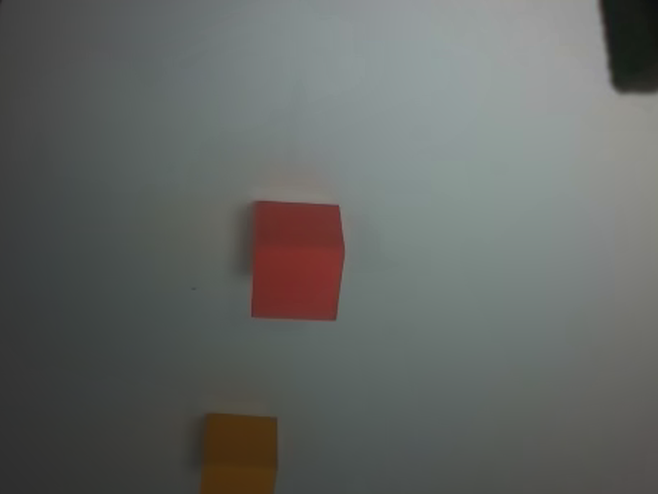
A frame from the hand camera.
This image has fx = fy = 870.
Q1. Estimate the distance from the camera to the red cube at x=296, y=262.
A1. Approximately 15.2 inches.

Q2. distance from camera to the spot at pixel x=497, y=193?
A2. Approximately 16.3 inches.

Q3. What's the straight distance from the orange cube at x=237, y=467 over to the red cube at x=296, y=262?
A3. Approximately 5.5 inches.

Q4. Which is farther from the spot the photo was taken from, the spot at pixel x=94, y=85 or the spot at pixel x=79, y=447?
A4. The spot at pixel x=79, y=447.

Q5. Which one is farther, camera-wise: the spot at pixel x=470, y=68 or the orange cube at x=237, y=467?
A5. The orange cube at x=237, y=467.

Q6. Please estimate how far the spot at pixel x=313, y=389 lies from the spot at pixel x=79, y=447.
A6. Approximately 5.7 inches.

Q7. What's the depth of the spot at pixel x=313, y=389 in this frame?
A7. Approximately 19.2 inches.

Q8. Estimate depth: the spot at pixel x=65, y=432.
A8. Approximately 19.9 inches.

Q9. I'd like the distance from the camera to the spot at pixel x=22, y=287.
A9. Approximately 17.4 inches.

